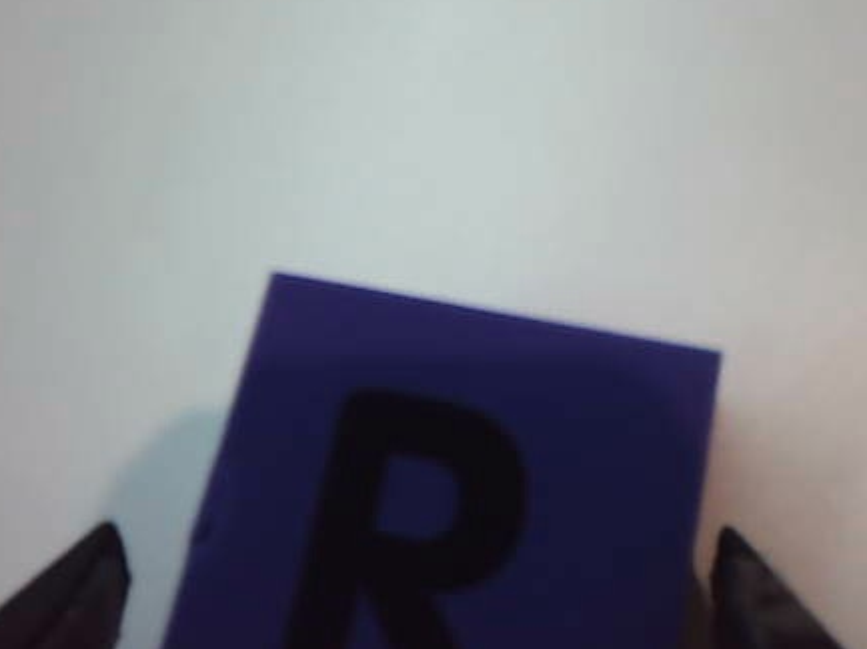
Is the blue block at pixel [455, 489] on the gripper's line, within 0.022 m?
Yes.
